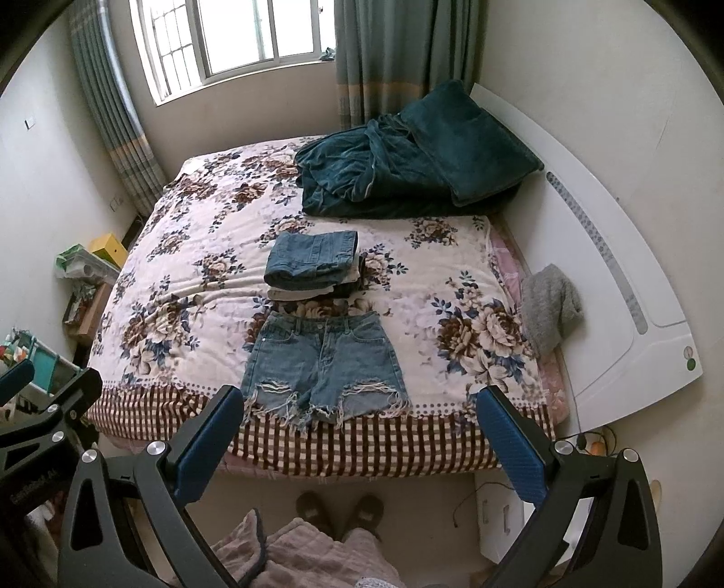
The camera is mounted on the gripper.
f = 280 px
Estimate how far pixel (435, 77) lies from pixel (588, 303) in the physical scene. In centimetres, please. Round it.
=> 144 cm
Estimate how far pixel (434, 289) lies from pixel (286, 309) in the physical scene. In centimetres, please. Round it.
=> 46 cm
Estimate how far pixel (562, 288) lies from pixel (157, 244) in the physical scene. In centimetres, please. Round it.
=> 158 cm
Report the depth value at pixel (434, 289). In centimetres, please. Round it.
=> 85 cm
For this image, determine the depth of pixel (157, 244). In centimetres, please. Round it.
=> 97 cm
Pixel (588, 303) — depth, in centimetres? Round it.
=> 63 cm
